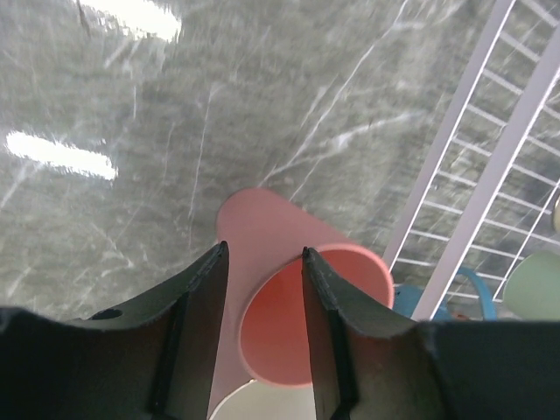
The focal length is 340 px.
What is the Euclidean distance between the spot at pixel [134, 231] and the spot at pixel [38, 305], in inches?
Around 3.5 inches

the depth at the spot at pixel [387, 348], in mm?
Around 43 millimeters

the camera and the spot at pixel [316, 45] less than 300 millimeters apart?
Yep

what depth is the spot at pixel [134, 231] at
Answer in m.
Around 0.252 meters

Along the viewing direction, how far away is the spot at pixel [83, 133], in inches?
Around 8.6 inches

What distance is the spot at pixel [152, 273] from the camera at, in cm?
Around 26.9 centimeters

